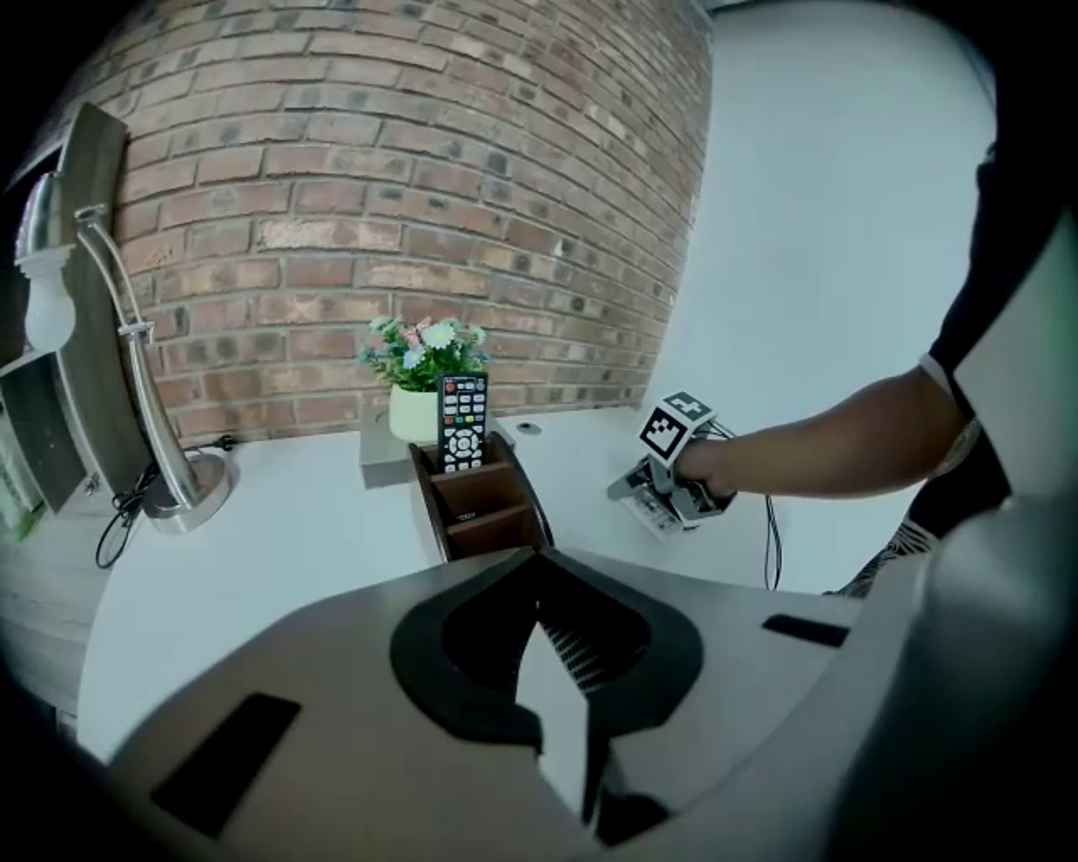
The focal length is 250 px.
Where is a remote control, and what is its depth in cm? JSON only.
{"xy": [462, 393], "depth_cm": 23.5}
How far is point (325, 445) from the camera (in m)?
0.378
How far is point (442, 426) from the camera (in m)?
0.236
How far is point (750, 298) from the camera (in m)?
0.590
